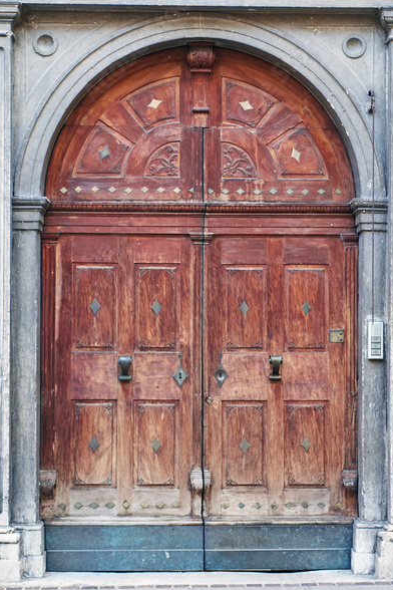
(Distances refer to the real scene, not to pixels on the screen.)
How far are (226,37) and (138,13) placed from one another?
608 mm

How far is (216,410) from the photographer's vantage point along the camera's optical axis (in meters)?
6.35

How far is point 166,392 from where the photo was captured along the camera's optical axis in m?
6.32

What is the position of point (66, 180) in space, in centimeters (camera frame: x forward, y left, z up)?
(633, 90, 79)

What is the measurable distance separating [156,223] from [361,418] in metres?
1.91

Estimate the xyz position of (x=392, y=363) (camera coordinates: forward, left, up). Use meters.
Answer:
(6.09, -1.29, -0.45)

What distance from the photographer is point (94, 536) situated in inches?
247

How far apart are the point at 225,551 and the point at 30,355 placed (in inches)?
73.3

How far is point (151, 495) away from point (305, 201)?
2.27 metres

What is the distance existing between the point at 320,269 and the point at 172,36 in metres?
1.88

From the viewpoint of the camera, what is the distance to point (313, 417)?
638cm

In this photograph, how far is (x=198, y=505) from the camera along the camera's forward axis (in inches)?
250

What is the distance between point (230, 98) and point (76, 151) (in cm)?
113

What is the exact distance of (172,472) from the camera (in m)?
6.34

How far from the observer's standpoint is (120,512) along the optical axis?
633cm

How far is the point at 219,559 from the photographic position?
631 cm

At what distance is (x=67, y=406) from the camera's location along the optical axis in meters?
6.31

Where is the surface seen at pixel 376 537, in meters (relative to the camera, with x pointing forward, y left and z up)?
(6.15, -1.18, -1.59)
